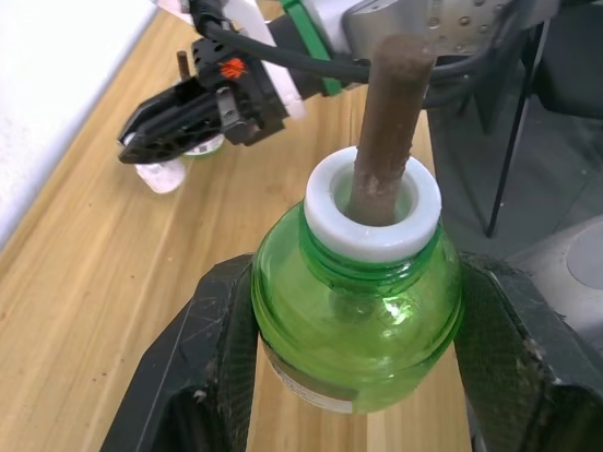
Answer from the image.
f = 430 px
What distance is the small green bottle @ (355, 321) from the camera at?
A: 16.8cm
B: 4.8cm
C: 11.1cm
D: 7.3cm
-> D
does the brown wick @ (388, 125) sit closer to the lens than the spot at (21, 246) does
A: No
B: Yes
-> B
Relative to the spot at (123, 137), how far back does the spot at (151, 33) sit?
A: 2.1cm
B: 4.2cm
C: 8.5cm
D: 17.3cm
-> D
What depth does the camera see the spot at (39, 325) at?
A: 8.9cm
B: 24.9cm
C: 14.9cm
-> B
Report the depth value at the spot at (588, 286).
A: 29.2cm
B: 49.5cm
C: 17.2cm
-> A
